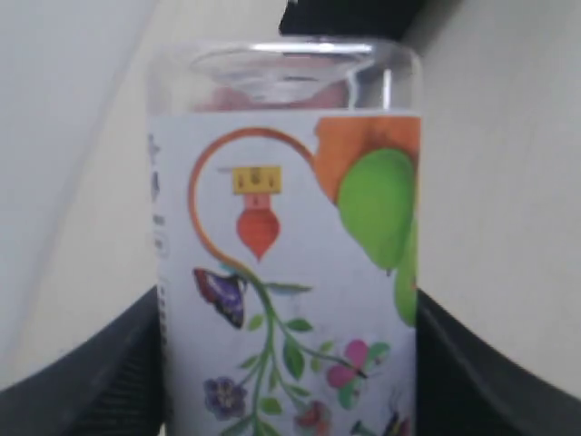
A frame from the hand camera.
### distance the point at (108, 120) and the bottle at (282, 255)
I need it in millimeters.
476 mm.

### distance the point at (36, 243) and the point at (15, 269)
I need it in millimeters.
36 mm.

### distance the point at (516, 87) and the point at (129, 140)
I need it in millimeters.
372 mm.

